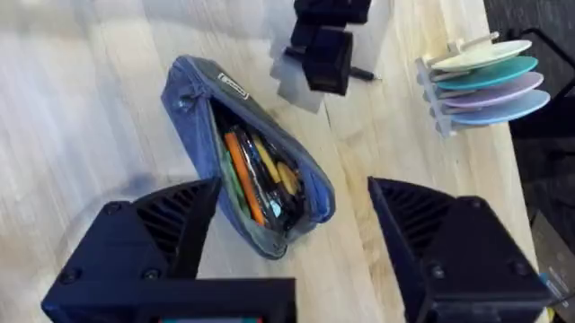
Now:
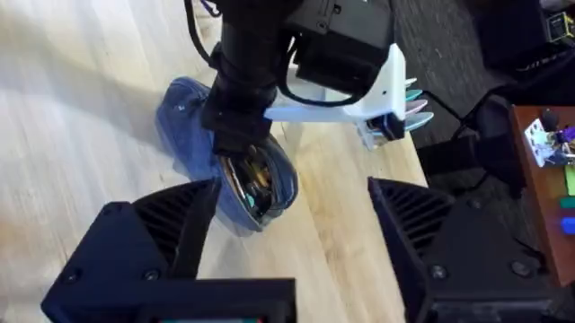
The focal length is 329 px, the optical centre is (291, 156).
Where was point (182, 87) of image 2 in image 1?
[179, 73]
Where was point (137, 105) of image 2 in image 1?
[137, 88]
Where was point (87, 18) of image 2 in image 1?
out of view
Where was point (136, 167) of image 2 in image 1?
[137, 166]
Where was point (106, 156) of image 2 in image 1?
[101, 154]
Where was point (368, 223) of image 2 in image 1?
hidden
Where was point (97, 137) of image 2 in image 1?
[90, 131]
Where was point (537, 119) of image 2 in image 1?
out of view
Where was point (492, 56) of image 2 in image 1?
out of view
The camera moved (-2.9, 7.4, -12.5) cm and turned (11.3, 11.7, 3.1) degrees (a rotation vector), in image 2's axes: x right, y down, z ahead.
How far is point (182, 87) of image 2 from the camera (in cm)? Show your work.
Match in image 1: (179, 73)
Lens distortion: small
Without the rotation = (179, 73) rotated by (-11.3, -11.7, -3.1) degrees = (99, 143)
Disparity in x = 99 - 182 = -83 px
Pixels from centre = 99 - 291 = -192 px
Depth = (focal length · move right - pixels from centre · move ahead) / disparity = (329 · (-2.9) - (-192) · (-12.5)) / (-83) = (-954.1 - 2400) / (-83) = -3354.1 / (-83) = 40.4 cm
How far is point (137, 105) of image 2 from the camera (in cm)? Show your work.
Match in image 1: (137, 88)
Lens distortion: small
Without the rotation = (137, 88) rotated by (-11.3, -11.7, -3.1) degrees = (47, 161)
Disparity in x = 47 - 137 = -90 px
Pixels from centre = 47 - 291 = -244 px
Depth = (focal length · move right - pixels from centre · move ahead) / disparity = (329 · (-2.9) - (-244) · (-12.5)) / (-90) = (-954.1 - 3050) / (-90) = -4004.1 / (-90) = 44.5 cm
